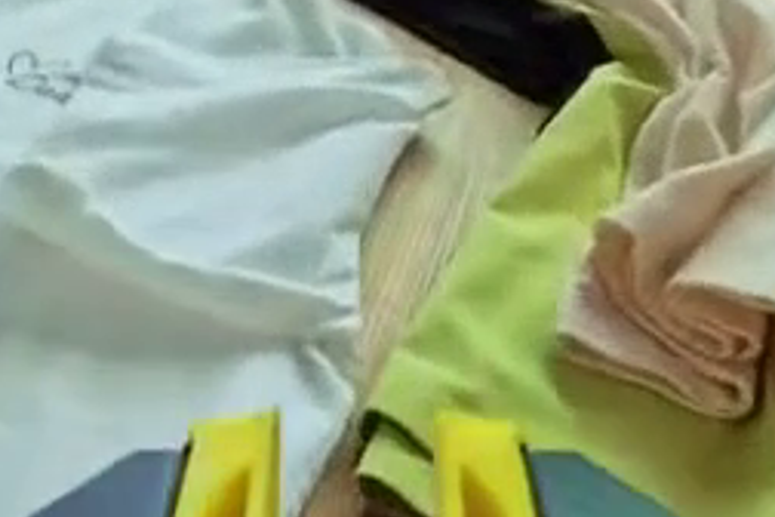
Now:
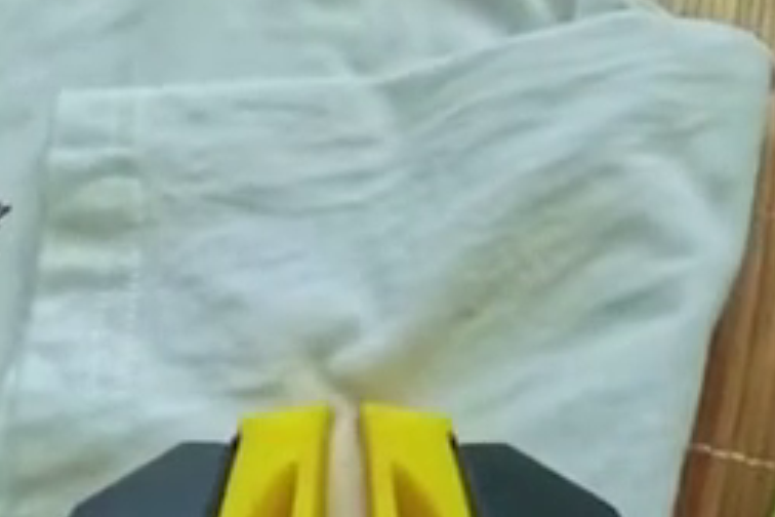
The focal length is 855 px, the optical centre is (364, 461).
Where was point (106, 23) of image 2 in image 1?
[154, 33]
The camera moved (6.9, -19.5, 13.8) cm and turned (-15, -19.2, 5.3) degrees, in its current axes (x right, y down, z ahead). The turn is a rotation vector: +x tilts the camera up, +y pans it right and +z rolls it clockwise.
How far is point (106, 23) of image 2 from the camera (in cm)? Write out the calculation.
Same point in image 1: (154, 33)
Lens distortion: too large to triangulate
Estimated depth ≈ 22.0 cm
